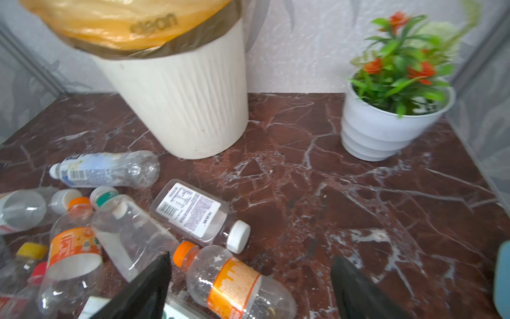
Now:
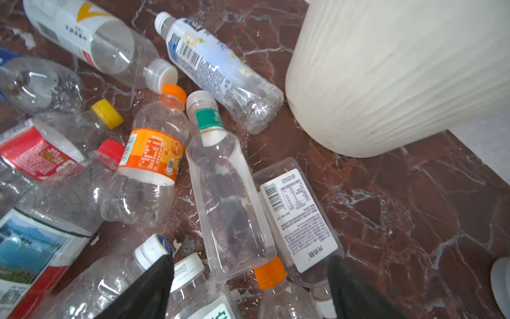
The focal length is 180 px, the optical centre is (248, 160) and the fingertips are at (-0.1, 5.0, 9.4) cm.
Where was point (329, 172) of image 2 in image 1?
[215, 169]
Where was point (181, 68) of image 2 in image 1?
[80, 186]
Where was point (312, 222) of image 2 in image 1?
[199, 203]
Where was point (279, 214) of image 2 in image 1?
[175, 215]
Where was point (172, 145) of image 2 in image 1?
[82, 231]
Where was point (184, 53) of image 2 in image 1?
[74, 176]
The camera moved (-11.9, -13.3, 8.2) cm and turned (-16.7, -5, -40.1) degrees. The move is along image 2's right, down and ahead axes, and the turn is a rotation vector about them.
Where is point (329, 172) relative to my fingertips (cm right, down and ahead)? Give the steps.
Same point in image 1: (215, 169)
Lens distortion: small
Corrected for the turn = (215, 169) rotated by (16.7, 5, 40.1) degrees = (249, 101)
Shift in x = 249 − 329 = -80 px
Pixels from centre = 249 − 248 = 1 px
Depth = (focal length × move right − pixels from centre × move ahead) / shift = (180 × (-11.9) − 1 × 8.2) / (-80) = (-2142 − 8.2) / (-80) = -2150.2 / (-80) = 26.9 cm
Right of the camera ≈ 12.2 cm
Down from the camera ≈ 1.6 cm
From the fingertips = (right, down, depth) − fingertips = (12.2, 1.6, 26.9) − (-0.1, 5.0, 9.4) = (12.3, -3.4, 17.5) cm
Between the fingers? no
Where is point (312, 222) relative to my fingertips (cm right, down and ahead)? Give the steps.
Same point in image 1: (199, 203)
Lens distortion: small
Corrected for the turn = (199, 203) rotated by (16.7, 5, 40.1) degrees = (216, 118)
Shift in y = 118 − 222 = -104 px
Pixels from centre = 118 − 160 = -42 px
Depth = (focal length × move down − pixels from centre × move ahead) / shift = (180 × (-13.3) − (-42) × 8.2) / (-104) = (-2394 − (-344.4)) / (-104) = -2049.6 / (-104) = 19.7 cm
Right of the camera ≈ 7.0 cm
Down from the camera ≈ 6.3 cm
From the fingertips = (right, down, depth) − fingertips = (7.0, 6.3, 19.7) − (-0.1, 5.0, 9.4) = (7.1, 1.3, 10.3) cm
Between the fingers? no
